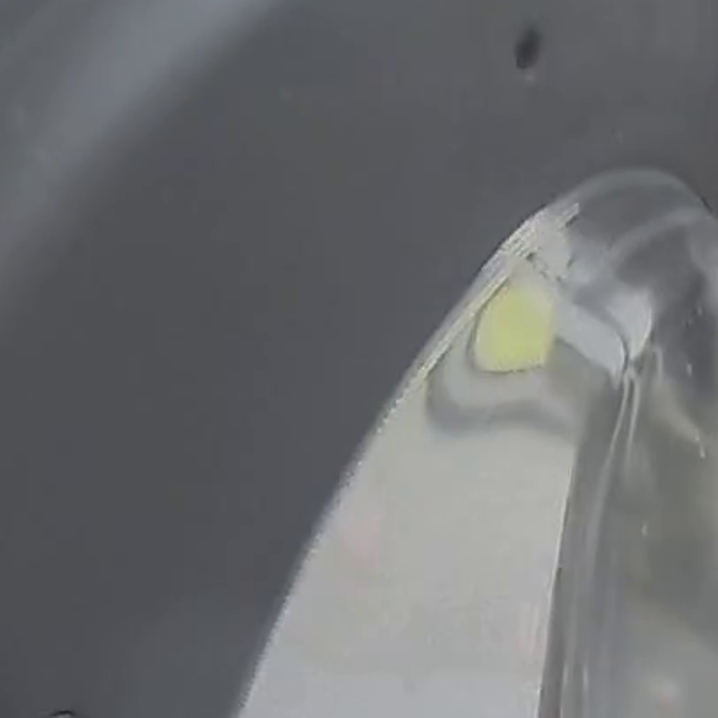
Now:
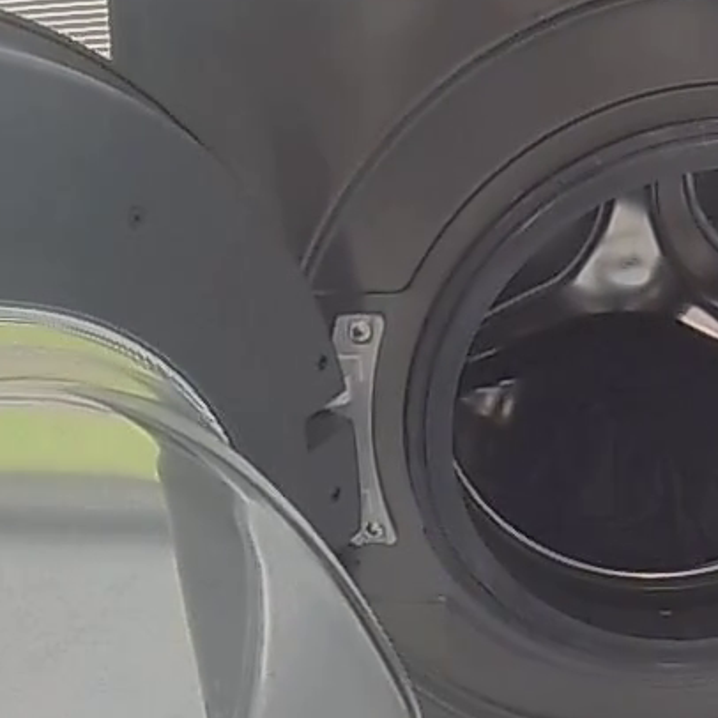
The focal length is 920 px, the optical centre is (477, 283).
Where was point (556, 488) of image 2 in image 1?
out of view
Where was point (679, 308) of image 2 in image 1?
out of view
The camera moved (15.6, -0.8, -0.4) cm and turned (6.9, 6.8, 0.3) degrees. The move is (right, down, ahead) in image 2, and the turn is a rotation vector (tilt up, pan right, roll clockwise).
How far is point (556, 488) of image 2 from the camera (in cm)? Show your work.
Same point in image 1: out of view, so can't triangulate
Depth by eye: about 64.9 cm
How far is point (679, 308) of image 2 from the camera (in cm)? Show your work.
Same point in image 1: out of view, so can't triangulate
Depth by eye: about 74.8 cm
